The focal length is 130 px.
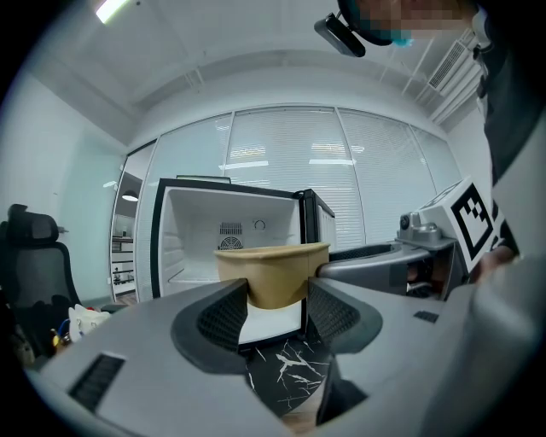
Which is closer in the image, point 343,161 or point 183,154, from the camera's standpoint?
point 343,161

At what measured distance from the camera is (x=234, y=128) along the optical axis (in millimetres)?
1124

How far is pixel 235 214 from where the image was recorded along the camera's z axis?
52.3cm

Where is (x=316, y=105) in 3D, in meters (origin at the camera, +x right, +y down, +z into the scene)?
(0.434, -1.174, 1.062)

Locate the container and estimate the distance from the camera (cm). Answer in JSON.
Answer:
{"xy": [273, 271], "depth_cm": 10.6}

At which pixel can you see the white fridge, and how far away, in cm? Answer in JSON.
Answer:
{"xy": [201, 239], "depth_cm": 45.9}

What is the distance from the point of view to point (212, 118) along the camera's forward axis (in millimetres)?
1167

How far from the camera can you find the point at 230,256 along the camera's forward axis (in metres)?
0.119

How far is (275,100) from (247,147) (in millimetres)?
689

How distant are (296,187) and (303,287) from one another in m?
0.910

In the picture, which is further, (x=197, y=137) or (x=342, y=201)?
(x=197, y=137)

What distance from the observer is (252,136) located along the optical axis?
3.564 feet

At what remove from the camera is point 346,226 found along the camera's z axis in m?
0.873

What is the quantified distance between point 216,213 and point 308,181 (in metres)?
0.732

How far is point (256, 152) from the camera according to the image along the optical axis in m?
1.051

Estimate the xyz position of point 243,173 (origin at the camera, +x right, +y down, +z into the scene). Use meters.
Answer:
(-0.265, -0.363, 1.022)

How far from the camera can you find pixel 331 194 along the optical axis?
3.046ft

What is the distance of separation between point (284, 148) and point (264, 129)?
1.030 ft

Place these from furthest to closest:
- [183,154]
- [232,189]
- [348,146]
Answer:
[183,154] → [348,146] → [232,189]
